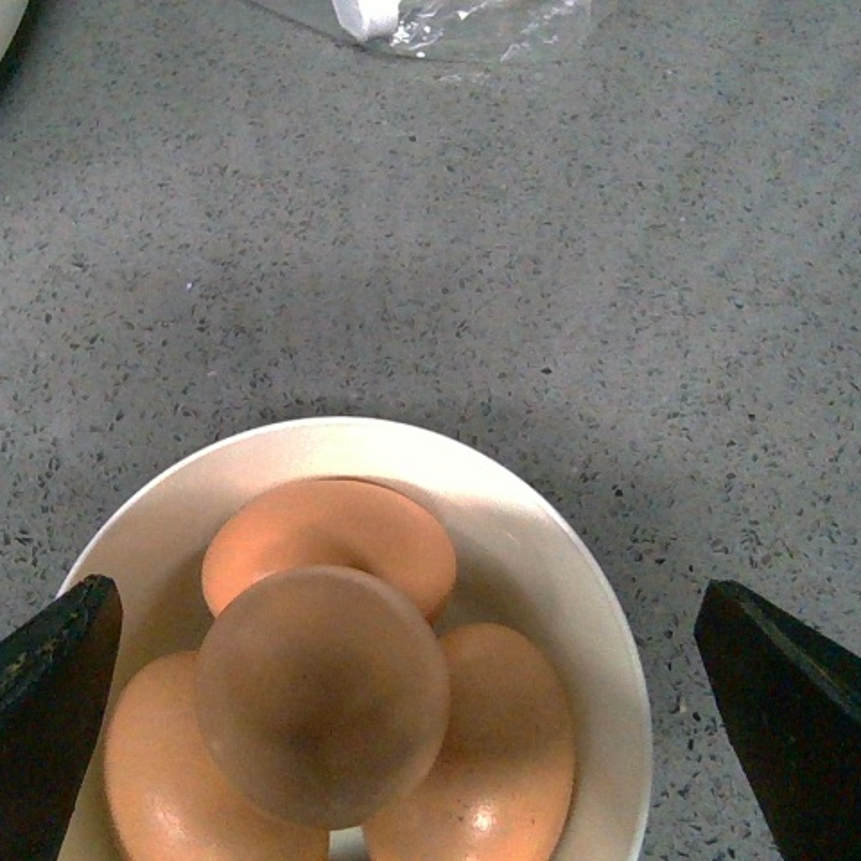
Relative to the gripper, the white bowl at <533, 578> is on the right.
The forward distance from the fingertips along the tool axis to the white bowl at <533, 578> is 0.040 metres.
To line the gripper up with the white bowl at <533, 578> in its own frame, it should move 0.033 metres right and 0.031 metres down.
